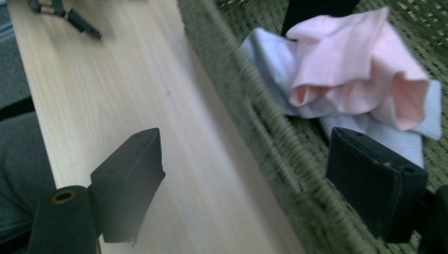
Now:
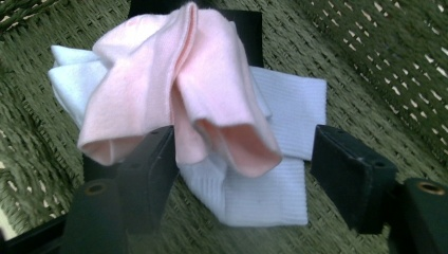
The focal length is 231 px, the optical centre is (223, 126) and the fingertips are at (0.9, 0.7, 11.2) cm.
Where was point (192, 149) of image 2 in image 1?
[361, 103]
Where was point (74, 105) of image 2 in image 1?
[275, 66]
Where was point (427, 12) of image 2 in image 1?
out of view
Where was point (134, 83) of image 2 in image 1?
[333, 53]
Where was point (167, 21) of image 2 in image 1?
[347, 21]
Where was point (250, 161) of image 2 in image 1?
[411, 114]
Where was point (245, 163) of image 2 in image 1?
[405, 115]
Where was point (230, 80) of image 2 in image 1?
[410, 55]
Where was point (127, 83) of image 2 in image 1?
[329, 52]
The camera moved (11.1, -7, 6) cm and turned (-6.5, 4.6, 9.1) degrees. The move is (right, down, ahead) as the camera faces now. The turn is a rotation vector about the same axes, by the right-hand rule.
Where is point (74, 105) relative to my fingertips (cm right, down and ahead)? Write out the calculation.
In image 1: (275, 66)
Lens distortion: small
Without the rotation = (275, 66) rotated by (6.5, -4.6, -9.1) degrees = (245, 32)
Shift in x = 245 - 74 = 171 px
Pixels from centre = 245 - 223 = 22 px
Depth = (focal length * move right - pixels from centre * move ahead) / shift = (231 * 11.1 - 22 * 6) / 171 = (2564.1 - 132) / 171 = 2432.1 / 171 = 14.2 cm
Right of the camera = (x - centre x) * depth / focal length = (74 - 223) * 14.2 / 231 = -9.2 cm
Down from the camera = (y - centre y) * depth / focal length = (105 - 126) * 14.2 / 231 = -1.3 cm
From the fingertips = (right, down, depth) - fingertips = (-9.2, -1.3, 14.2) - (0.9, 0.7, 11.2) = (-10.1, -2.0, 3.0) cm
Would the fingertips close on that exact spot? no
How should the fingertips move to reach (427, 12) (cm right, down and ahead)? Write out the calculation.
In image 1: out of view, so can't triangulate
Depth: about 13.7 cm
Right of the camera = (x - centre x) * depth / focal length = (427 - 223) * 13.7 / 231 = 12.1 cm
Down from the camera = (y - centre y) * depth / focal length = (12 - 126) * 13.7 / 231 = -6.8 cm
From the fingertips = (right, down, depth) - fingertips = (12.1, -6.8, 13.7) - (0.9, 0.7, 11.2) = (11.2, -7.5, 2.5) cm
Would the fingertips close on that exact spot? no
